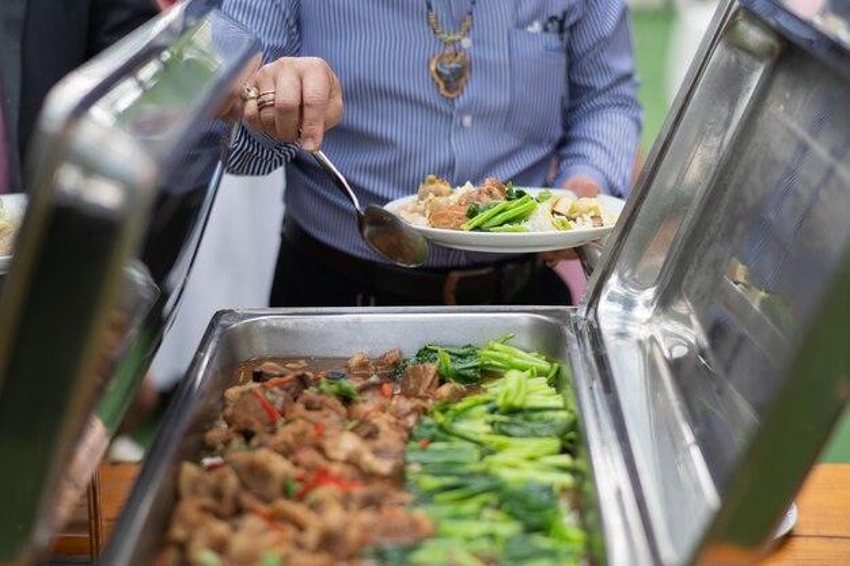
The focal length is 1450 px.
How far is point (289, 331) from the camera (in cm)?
143.4
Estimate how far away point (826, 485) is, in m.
1.475
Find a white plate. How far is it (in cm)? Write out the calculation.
Pixel: (515, 236)
Edges: (387, 209), (613, 228)
Size in pixels = √((613 - 387)² + (228 - 209)²) = 227 px
True size ≈ 24.1 cm
Distance from the camera = focal length × true size / size in pixels = 1450 × 24.1 / 227 = 153.9 cm
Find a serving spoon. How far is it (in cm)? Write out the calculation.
Pixel: (380, 225)
Edges: (311, 152), (420, 265)
Size in pixels = √((420 - 311)² + (265 - 152)²) = 157 px
True size ≈ 17.2 cm
Distance from the camera = focal length × true size / size in pixels = 1450 × 17.2 / 157 = 158.9 cm
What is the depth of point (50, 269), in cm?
100.5
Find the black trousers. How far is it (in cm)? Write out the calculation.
Pixel: (403, 285)
Edges: (276, 272), (569, 293)
Size in pixels = √((569 - 276)² + (293 - 272)²) = 294 px
True size ≈ 37.1 cm
Distance from the camera = focal length × true size / size in pixels = 1450 × 37.1 / 294 = 183.0 cm
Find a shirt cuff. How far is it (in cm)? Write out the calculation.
Pixel: (581, 171)
Edges: (558, 173), (610, 183)
Size in pixels = √((610 - 558)² + (183 - 173)²) = 53 px
True size ≈ 6.9 cm
Distance from the camera = focal length × true size / size in pixels = 1450 × 6.9 / 53 = 188.8 cm
